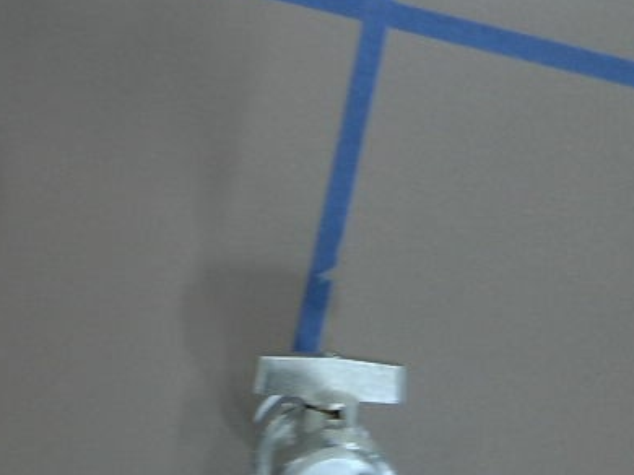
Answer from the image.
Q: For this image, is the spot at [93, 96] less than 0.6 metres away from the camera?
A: Yes
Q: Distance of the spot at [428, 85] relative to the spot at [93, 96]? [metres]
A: Around 0.130 metres
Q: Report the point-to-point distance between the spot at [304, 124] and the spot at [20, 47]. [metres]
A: Around 0.112 metres
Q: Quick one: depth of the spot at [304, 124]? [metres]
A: Around 0.292 metres
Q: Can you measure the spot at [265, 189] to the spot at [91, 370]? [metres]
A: Around 0.096 metres
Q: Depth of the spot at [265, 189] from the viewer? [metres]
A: Around 0.291 metres
